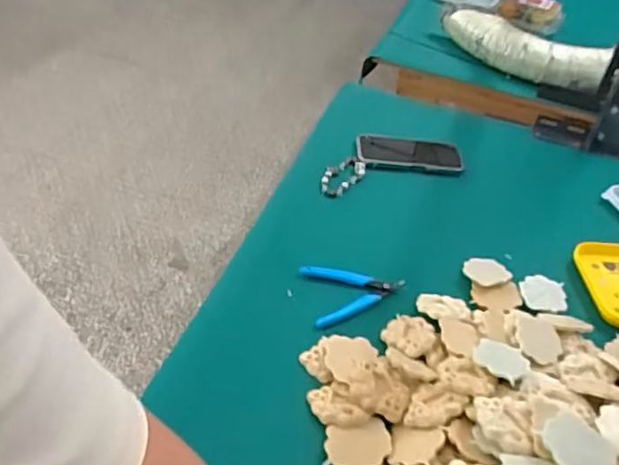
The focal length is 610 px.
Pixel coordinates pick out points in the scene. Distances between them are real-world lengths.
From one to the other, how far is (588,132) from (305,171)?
0.53 meters

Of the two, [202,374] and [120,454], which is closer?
[120,454]

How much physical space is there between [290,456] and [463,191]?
0.51m

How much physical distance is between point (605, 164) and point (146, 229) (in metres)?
1.30

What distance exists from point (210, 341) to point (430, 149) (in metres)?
0.50

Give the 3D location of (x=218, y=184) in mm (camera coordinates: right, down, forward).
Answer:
(-312, -164, 2092)

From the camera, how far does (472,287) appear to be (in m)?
0.74

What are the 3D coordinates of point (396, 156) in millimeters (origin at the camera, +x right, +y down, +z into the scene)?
(140, -122, 967)

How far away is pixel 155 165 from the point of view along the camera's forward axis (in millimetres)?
2184

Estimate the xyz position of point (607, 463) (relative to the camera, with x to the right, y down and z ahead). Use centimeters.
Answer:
(24.3, 18.9, 48.8)

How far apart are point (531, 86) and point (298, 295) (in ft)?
2.61

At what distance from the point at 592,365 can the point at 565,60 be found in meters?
0.79

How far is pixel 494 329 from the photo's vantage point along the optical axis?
668mm

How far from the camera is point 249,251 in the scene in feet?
2.60

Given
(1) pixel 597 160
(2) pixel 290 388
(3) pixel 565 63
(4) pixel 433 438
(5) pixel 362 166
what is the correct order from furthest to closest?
(3) pixel 565 63, (1) pixel 597 160, (5) pixel 362 166, (2) pixel 290 388, (4) pixel 433 438

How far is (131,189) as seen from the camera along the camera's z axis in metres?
1.96

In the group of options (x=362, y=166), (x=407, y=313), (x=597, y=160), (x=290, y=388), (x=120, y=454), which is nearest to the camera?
(x=120, y=454)

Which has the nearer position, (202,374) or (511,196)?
(202,374)

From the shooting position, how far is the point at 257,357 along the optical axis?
2.162ft

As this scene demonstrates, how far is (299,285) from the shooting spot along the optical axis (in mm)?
727

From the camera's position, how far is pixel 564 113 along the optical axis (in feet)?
3.90

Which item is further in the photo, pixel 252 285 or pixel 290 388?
pixel 252 285

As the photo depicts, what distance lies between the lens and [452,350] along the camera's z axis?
63.2 cm
